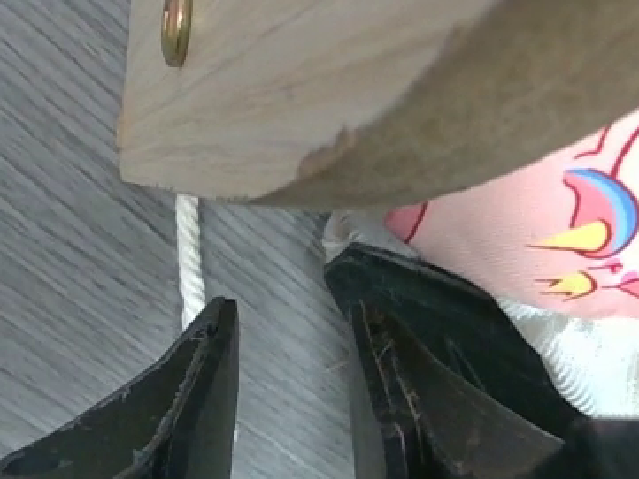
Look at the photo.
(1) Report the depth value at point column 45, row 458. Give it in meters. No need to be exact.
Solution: ~0.04 meters
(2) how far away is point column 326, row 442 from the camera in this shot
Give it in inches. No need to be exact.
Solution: ~9 inches
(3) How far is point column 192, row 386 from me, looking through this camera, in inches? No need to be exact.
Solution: ~4 inches
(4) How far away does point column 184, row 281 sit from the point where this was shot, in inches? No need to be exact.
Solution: ~8 inches
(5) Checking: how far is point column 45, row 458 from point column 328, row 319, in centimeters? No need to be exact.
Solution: ~18 centimeters
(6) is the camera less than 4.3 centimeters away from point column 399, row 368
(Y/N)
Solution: N
